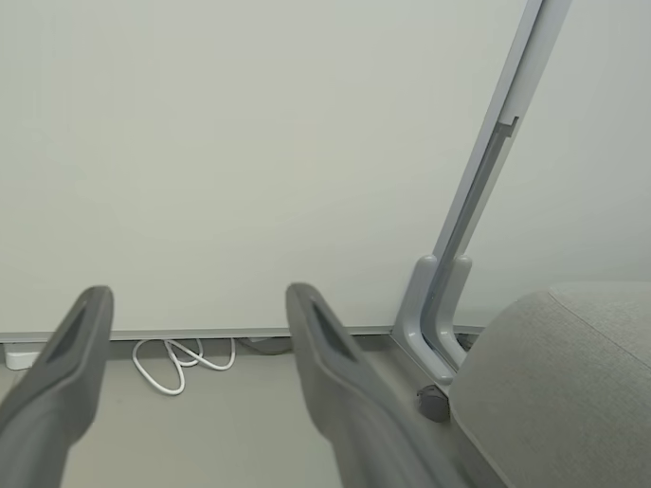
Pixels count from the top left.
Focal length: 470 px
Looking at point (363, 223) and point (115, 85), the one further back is point (363, 223).
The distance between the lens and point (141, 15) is 56.4 cm.
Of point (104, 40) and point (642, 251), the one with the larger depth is point (642, 251).
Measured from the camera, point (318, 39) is 67.4 cm away.
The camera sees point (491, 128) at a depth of 86.2 cm.
